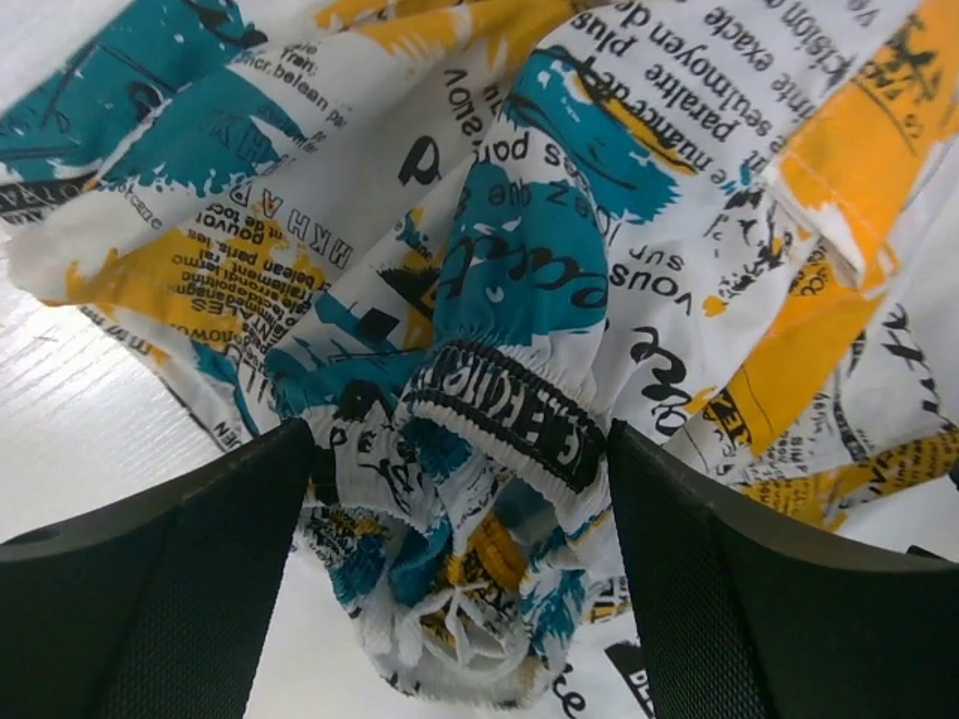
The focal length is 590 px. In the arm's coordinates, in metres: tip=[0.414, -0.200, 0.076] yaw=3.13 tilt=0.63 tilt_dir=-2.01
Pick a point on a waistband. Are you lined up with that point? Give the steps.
Waistband: at (502, 421)
Spot straight below the gripper: (451, 434)
Gap right in the image ≈ 0.007 m
Gap up in the image ≈ 0.011 m
Image right, in the arm's axes = (cos(yaw), sin(yaw)) = (cos(3.13), sin(3.13)) = (-1.000, 0.012)
Image up, in the arm's axes = (-sin(yaw), cos(yaw)) = (-0.012, -1.000)
Move = gap right * image right + gap up * image up = 0.007 * (-1.000, 0.012) + 0.011 * (-0.012, -1.000) = (-0.007, -0.011) m
Target = tip + move = (0.414, -0.200) + (-0.007, -0.011) = (0.407, -0.211) m
Distance to move = sqrt((-0.007)^2 + (-0.011)^2) = 0.013 m
Lined up (within 0.02 m)? 0.013 < 0.02, so yes
